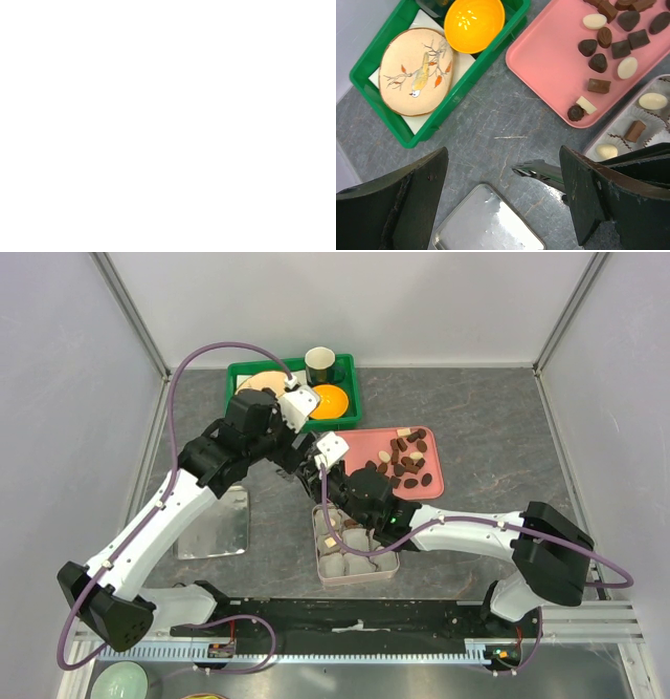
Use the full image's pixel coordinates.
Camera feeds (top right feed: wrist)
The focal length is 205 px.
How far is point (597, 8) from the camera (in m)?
0.373
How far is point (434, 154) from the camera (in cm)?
12.6
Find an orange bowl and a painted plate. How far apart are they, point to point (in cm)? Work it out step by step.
Orange bowl: pixel (474, 23), depth ≈ 41.4 cm
Painted plate: pixel (415, 70), depth ≈ 45.9 cm
Difference in the image plane ≈ 16.4 cm
Depth difference = 45.9 − 41.4 = 4.5 cm
Total distance = √(difference in the image plane² + depth difference²) = √(16.4² + 4.5²) = 17.0 cm
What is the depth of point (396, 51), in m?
0.466
